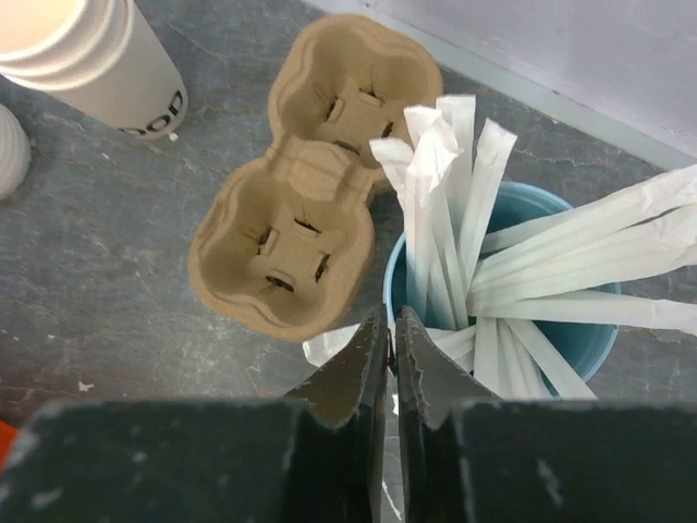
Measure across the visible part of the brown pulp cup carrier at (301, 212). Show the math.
True span ≈ 21.2 cm
Edges: (246, 323), (392, 31)
Span in the image = √((392 − 246)² + (323 − 31)²) = 326 px
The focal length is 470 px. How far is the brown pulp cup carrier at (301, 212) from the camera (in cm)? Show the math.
Depth = focal length × true span / span in the image = 470 × 21.2 / 326 = 30.6 cm
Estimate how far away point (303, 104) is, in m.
0.32
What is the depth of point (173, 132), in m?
0.38
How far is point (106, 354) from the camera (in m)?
0.35
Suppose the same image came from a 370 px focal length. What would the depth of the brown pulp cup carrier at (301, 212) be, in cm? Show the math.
Depth = focal length × true span / span in the image = 370 × 21.2 / 326 = 24.1 cm
